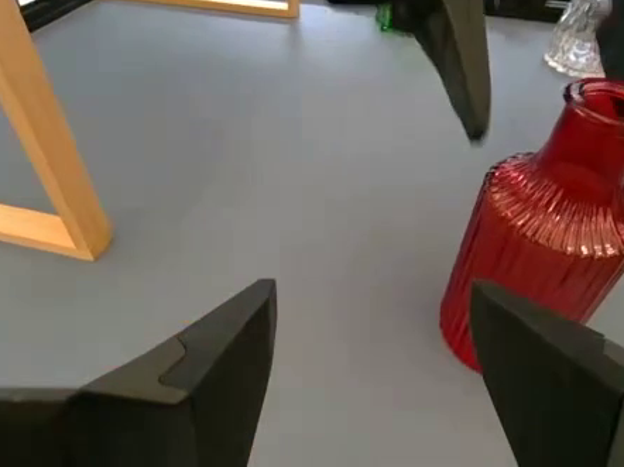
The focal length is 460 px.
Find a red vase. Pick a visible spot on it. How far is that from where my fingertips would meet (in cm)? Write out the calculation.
Where the fingertips would meet: at (371, 297), depth ~ 11.0 cm
Red vase: at (551, 234), depth ~ 14.9 cm
Ahead = object depth - fingertip depth = 14.9 - 11.0 = 3.9 cm
Right of the fingertips ~ 6.3 cm
Down from the fingertips ~ -1.3 cm
Total distance = sqrt(ahead**2 + right**2 + down**2) = sqrt(3.9**2 + 6.3**2 + (-1.3)**2) = 7.5 cm
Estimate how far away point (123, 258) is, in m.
0.251
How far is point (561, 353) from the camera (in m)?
0.070
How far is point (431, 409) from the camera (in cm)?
19.5
